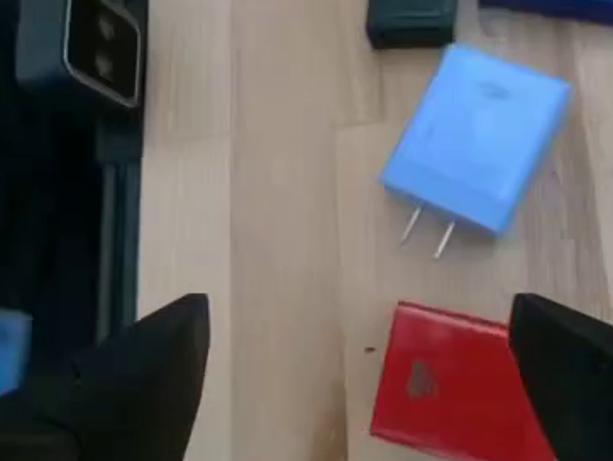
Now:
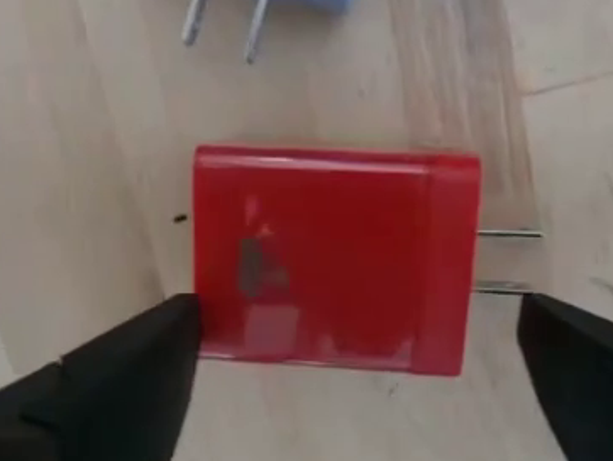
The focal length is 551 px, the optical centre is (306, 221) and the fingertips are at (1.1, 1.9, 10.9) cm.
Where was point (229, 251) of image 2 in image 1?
[406, 367]
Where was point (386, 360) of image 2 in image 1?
out of view
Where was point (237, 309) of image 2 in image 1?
[402, 404]
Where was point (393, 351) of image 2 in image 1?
[500, 460]
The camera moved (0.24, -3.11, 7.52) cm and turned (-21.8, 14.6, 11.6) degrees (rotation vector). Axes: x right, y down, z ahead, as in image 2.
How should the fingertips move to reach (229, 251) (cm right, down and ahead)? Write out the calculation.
In image 1: (406, 367)
Lens distortion: small
Corrected for the turn = (406, 367) rotated by (21.8, -14.6, -11.6) degrees = (268, 145)
Disparity in y = 145 - 251 = -106 px
Pixels from centre = 145 - 221 = -76 px
Depth = (focal length * move down - pixels from centre * move ahead) / disparity = (551 * (-3.11) - (-76) * 7.52) / (-106) = (-1713.61 - (-571.52)) / (-106) = -1142.09 / (-106) = 10.8 cm
Right of the camera = (x - centre x) * depth / focal length = (229 - 306) * 10.8 / 551 = -1.5 cm
Down from the camera = (y - centre y) * depth / focal length = (251 - 221) * 10.8 / 551 = 0.6 cm
Offset = (right, down, depth) - fingertips = (-1.5, 0.6, 10.8) - (1.1, 1.9, 10.9) = (-2.6, -1.3, -0.1) cm
Between the fingers? maybe
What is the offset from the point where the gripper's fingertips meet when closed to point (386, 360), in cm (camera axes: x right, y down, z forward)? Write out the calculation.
In image 1: out of view, so can't triangulate
Estimated depth ≈ 10.6 cm
Right of the camera = (x - centre x) * depth / focal length = (386 - 306) * 10.6 / 551 = 1.5 cm
Down from the camera = (y - centre y) * depth / focal length = (360 - 221) * 10.6 / 551 = 2.7 cm
Offset = (right, down, depth) - fingertips = (1.5, 2.7, 10.6) - (1.1, 1.9, 10.9) = (0.4, 0.8, -0.3) cm
Between the fingers? yes
